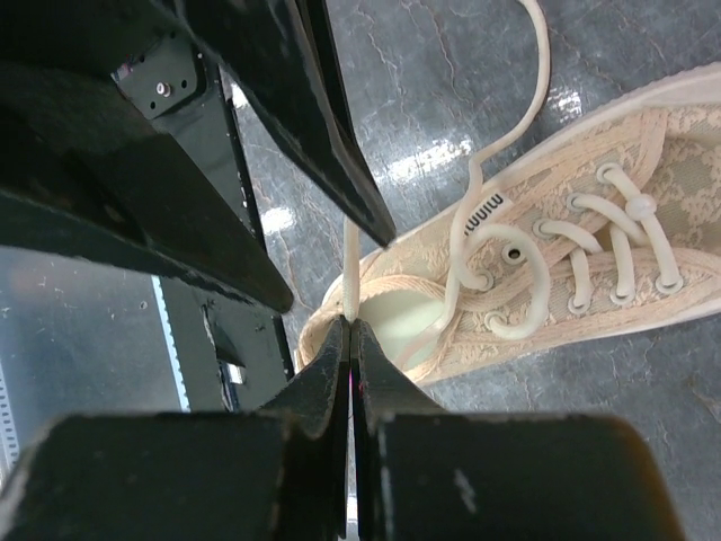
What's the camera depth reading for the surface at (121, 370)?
Approx. 0.425 m.
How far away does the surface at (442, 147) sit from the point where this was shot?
Approx. 0.252 m.
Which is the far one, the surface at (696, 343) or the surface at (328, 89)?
The surface at (696, 343).
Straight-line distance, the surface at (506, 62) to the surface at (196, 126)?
Approx. 0.236 m.
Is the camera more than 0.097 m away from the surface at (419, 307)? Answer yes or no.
Yes.
